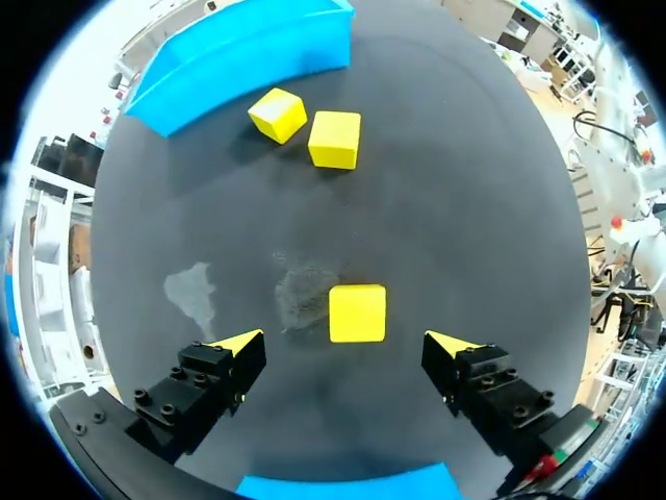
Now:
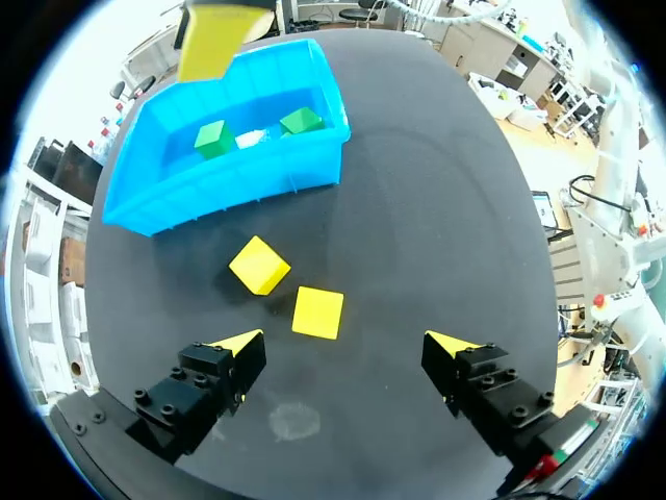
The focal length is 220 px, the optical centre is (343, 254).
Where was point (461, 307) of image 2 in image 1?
[485, 166]
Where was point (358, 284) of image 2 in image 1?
[375, 132]
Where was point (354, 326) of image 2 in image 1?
[375, 169]
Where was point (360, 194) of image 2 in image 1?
[370, 73]
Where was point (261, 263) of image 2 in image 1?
[279, 104]
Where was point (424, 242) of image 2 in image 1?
[435, 106]
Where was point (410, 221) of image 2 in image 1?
[419, 91]
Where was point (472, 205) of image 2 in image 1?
[477, 91]
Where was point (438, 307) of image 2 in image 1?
[461, 160]
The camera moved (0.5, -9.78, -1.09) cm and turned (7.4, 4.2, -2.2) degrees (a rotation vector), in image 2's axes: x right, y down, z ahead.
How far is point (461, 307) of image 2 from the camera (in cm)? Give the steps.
Match in image 1: (485, 166)
Lens distortion: too large to triangulate
Estimated depth ≈ 17.3 cm
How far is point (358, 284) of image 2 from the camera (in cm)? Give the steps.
Match in image 1: (375, 132)
Lens distortion: too large to triangulate
Estimated depth ≈ 17.4 cm
